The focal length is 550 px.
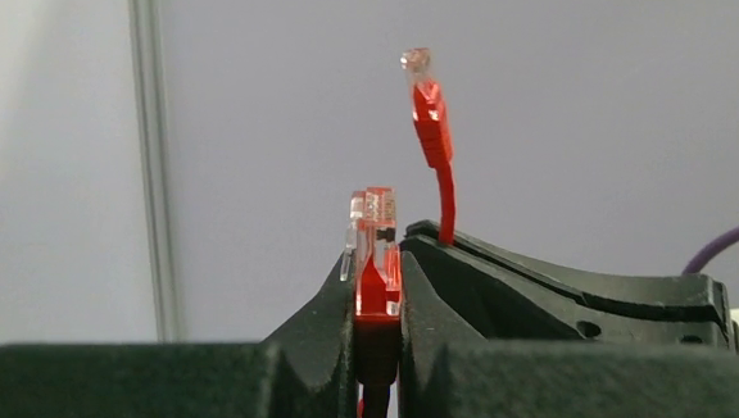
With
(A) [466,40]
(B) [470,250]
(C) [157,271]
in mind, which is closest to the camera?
(B) [470,250]

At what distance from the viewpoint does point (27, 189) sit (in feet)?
2.289

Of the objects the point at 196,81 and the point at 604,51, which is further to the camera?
the point at 196,81

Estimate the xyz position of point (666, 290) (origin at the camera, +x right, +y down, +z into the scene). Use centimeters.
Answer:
(11.5, 3.1, 20.9)

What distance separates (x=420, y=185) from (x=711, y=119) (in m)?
0.334

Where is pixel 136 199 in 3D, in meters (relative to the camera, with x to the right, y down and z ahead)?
(-0.355, -0.016, 0.856)

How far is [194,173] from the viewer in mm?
851

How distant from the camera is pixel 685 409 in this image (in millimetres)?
32

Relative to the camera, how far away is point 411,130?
695 millimetres

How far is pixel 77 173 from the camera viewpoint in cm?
76.0

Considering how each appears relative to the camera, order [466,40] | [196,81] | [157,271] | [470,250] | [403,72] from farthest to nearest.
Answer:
[157,271] → [196,81] → [403,72] → [466,40] → [470,250]

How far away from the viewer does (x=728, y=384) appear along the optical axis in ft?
0.108

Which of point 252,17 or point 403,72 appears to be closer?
point 403,72

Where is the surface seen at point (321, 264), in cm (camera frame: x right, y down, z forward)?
(-6.8, 7.9, 79.4)

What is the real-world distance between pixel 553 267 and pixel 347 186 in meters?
0.538

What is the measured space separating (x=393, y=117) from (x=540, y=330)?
1.702 ft

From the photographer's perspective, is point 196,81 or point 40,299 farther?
point 196,81

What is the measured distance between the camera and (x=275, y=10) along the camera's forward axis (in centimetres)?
73.6

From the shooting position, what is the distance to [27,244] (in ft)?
2.309

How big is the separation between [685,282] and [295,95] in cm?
61.3

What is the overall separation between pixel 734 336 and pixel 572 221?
45.4 centimetres

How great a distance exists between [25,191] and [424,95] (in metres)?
0.676

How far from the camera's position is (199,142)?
2.735 ft
